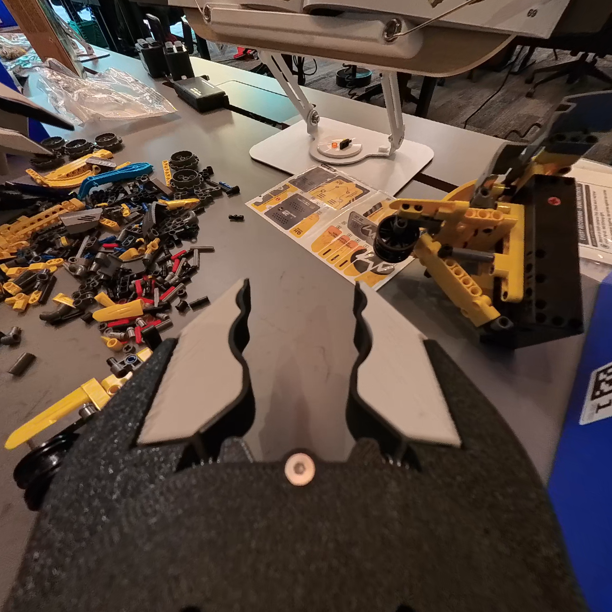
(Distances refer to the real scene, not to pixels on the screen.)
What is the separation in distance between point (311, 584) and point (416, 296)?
0.687 feet

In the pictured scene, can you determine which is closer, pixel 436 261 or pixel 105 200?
pixel 436 261

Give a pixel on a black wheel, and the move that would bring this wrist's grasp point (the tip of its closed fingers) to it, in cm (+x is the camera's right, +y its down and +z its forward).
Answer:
[394,238], offset (6.5, -3.5, 3.5)

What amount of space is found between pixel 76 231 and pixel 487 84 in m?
3.719

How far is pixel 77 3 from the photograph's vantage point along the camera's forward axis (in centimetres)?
316.6

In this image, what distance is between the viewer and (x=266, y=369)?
0.187 m

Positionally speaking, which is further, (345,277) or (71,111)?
(71,111)

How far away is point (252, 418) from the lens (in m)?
0.077

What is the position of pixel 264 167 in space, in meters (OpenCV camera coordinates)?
(-0.057, -0.192, 0.355)

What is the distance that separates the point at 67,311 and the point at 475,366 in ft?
1.075

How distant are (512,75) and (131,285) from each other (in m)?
4.115

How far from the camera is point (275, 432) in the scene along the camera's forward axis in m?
0.163

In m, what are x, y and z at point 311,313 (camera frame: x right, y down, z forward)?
(0.005, 0.006, 0.214)

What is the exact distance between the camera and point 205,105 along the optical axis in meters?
0.468

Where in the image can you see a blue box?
[582,430]

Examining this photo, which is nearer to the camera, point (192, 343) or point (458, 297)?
point (192, 343)

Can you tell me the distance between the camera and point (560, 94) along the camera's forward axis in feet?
7.602

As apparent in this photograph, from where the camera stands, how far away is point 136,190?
0.320 metres

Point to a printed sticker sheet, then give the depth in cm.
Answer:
(318,215), 28.5 cm

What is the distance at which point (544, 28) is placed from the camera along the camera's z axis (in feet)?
0.484
